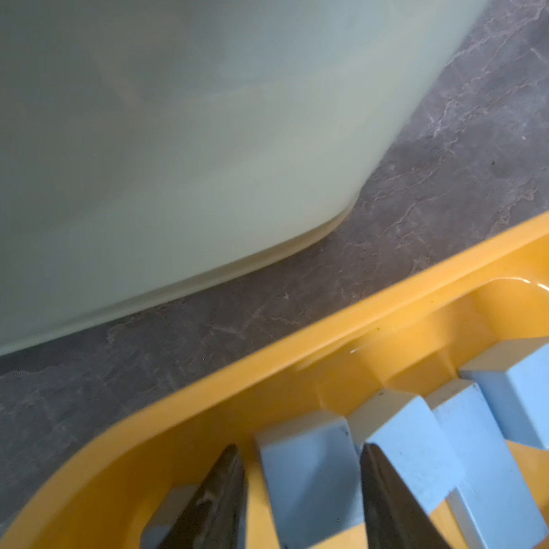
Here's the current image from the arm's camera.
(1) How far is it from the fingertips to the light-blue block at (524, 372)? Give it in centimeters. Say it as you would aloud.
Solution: Nine centimetres
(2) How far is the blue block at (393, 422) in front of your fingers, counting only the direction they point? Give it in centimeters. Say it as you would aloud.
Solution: One centimetre
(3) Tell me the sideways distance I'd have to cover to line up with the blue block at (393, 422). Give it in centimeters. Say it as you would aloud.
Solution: Right three centimetres
